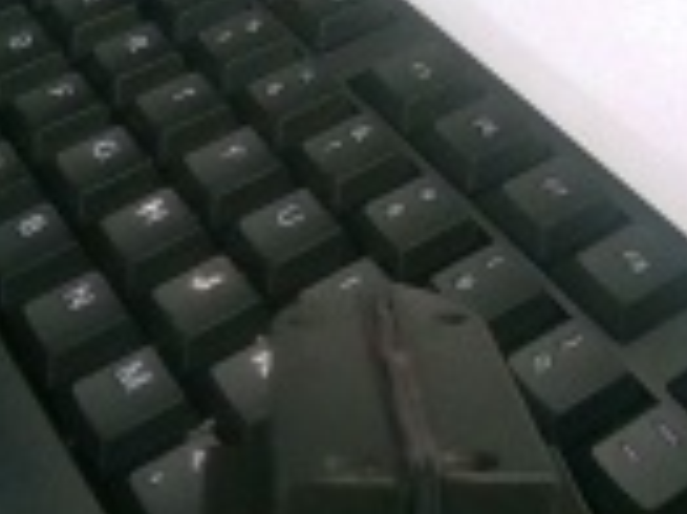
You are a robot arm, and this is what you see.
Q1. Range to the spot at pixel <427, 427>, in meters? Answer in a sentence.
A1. In camera coordinates, the spot at pixel <427, 427> has a depth of 0.084m.

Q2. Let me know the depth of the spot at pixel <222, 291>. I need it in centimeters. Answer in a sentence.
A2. The distance from the camera to the spot at pixel <222, 291> is 18.2cm.

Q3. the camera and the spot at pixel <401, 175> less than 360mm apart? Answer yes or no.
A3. Yes

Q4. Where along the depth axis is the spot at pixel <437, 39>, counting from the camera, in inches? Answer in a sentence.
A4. The camera is separated from the spot at pixel <437, 39> by 8.9in.

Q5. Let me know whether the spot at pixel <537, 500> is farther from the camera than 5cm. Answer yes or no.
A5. Yes

